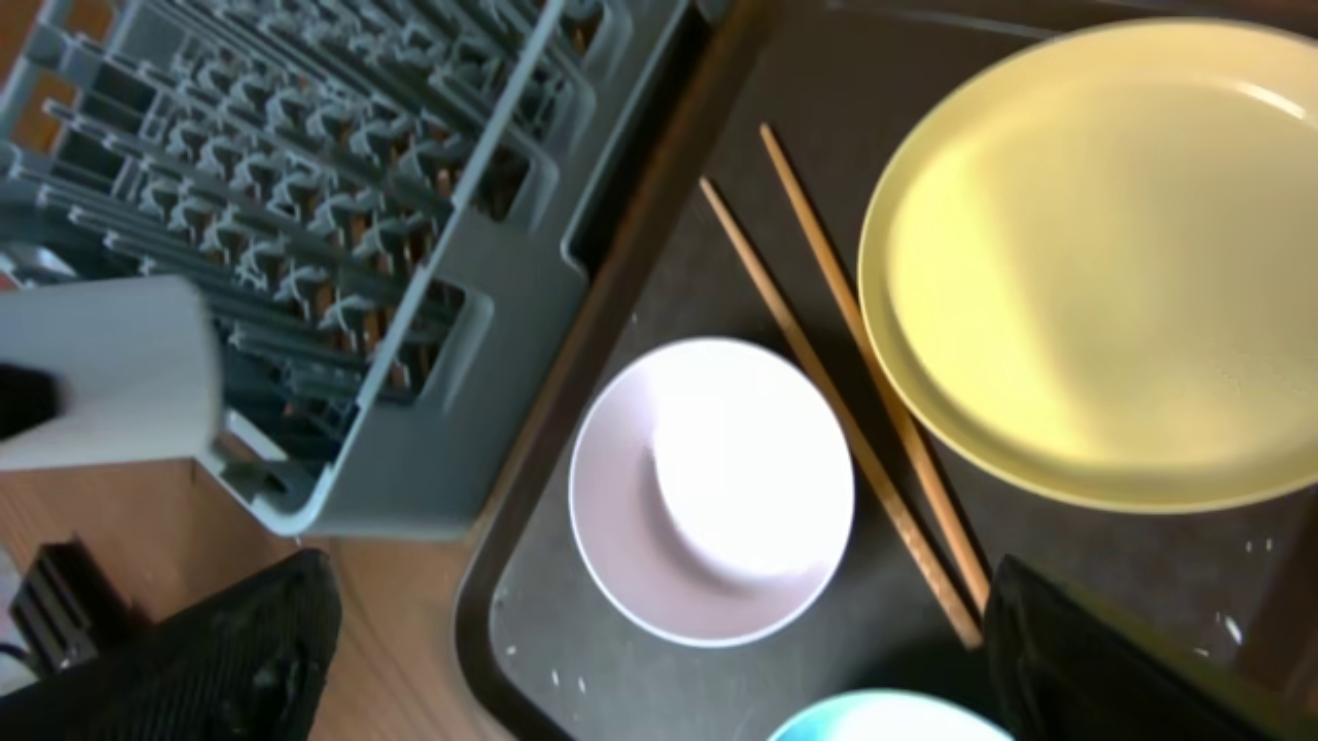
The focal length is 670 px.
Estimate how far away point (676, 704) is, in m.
0.30
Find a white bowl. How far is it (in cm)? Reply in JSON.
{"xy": [711, 484], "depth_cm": 31.1}
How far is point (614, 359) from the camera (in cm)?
34.6
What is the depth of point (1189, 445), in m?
0.24
